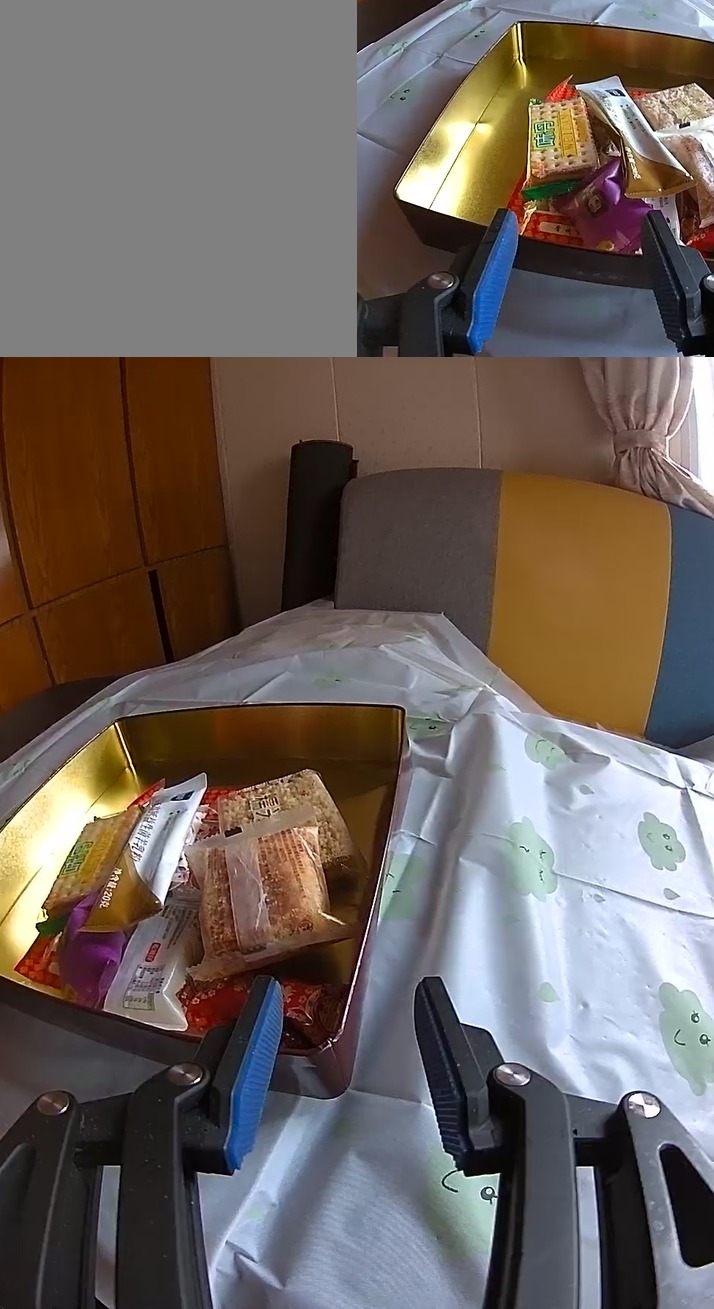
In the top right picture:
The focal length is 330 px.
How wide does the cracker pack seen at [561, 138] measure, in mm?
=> 49 millimetres
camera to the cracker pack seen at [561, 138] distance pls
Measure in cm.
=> 25.1 centimetres
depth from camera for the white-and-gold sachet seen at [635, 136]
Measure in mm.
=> 237 millimetres
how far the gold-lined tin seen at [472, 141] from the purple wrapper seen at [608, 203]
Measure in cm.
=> 16.2 centimetres
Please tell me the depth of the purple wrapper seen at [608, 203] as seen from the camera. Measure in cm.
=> 18.8 centimetres
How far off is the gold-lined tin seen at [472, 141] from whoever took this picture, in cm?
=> 29.8 centimetres
